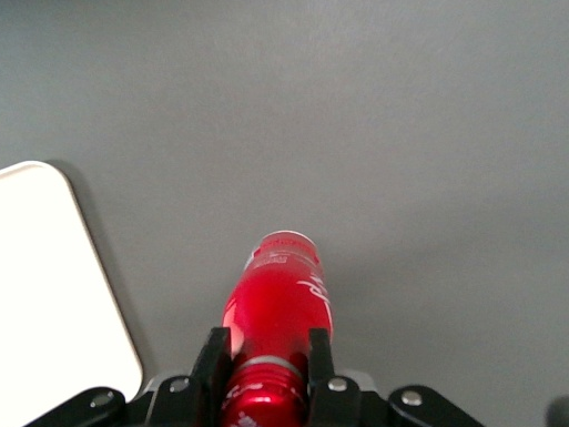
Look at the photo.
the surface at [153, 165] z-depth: 41.6 centimeters
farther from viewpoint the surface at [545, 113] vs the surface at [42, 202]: the surface at [42, 202]
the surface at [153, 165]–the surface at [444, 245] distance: 28.8 centimeters
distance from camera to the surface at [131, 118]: 41.1 centimeters
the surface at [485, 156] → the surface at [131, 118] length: 33.4 centimeters
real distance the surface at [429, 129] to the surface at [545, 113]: 10.1 centimeters
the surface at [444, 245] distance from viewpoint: 40.0 centimeters
